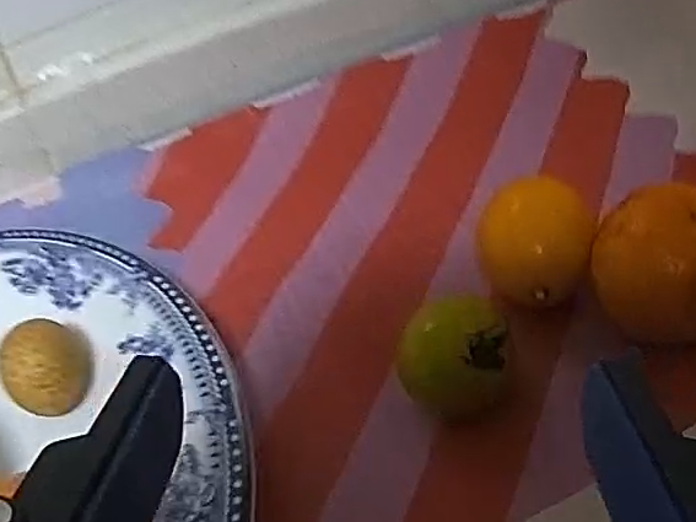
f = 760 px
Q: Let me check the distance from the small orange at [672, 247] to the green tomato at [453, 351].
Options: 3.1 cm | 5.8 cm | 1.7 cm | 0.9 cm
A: 5.8 cm
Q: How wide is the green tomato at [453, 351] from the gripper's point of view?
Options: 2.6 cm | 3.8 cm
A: 2.6 cm
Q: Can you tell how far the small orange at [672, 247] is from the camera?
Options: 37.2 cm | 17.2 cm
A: 17.2 cm
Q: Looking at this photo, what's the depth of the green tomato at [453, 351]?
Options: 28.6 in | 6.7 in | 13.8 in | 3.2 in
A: 6.7 in
